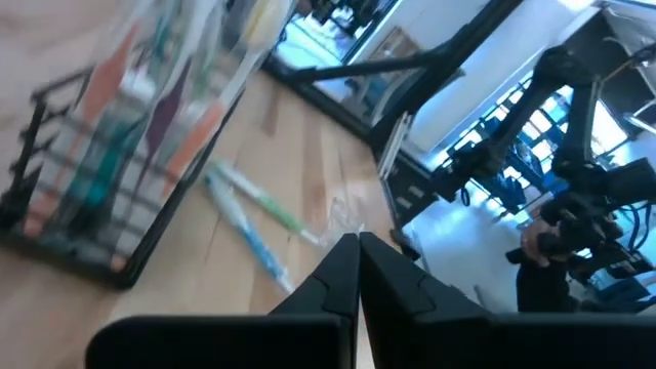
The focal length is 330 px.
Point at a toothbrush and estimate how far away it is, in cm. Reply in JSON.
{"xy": [223, 169], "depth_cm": 35.3}
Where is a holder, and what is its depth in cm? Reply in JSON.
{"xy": [59, 252], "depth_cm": 18.9}
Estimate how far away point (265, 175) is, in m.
0.400
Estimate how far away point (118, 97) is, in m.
0.172
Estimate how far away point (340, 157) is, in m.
0.590
